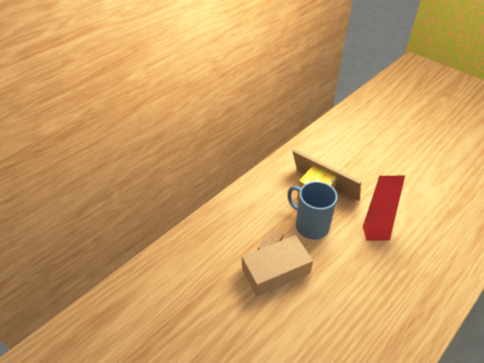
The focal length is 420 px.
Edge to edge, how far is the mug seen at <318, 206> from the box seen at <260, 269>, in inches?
1.5
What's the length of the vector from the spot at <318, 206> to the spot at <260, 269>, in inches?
8.8
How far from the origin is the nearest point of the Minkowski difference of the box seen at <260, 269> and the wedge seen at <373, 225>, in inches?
6.0
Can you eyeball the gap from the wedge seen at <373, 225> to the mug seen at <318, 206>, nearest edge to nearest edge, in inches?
2.9
